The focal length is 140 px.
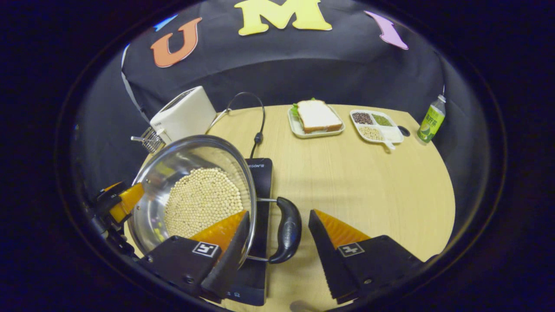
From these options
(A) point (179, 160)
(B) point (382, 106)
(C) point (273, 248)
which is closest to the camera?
(C) point (273, 248)

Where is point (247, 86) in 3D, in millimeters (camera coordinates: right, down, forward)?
(-131, -348, 499)

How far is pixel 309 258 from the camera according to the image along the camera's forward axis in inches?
6.86

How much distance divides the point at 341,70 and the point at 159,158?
0.67 meters

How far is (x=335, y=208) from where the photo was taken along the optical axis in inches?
9.27

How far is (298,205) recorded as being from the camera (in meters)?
0.25

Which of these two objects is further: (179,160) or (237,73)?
(237,73)

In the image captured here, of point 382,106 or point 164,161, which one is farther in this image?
point 382,106

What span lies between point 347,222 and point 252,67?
2.047ft

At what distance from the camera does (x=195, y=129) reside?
1.176ft

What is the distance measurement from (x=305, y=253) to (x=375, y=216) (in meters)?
0.15

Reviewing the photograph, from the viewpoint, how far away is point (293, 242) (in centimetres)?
12.2

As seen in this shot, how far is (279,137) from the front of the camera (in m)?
0.38

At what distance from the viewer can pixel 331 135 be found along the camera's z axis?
356mm

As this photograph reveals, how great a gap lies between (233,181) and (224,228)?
0.11 m

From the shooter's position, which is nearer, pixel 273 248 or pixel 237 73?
pixel 273 248

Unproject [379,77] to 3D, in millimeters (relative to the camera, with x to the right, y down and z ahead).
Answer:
(448, -413, 392)

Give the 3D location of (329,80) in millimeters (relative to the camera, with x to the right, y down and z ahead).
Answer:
(211, -368, 463)

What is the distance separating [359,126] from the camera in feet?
1.13

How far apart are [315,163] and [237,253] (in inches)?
10.43

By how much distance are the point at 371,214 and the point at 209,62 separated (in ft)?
2.47

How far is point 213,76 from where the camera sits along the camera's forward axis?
1.439 ft

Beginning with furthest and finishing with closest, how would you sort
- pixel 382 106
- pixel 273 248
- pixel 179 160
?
pixel 382 106 > pixel 179 160 > pixel 273 248
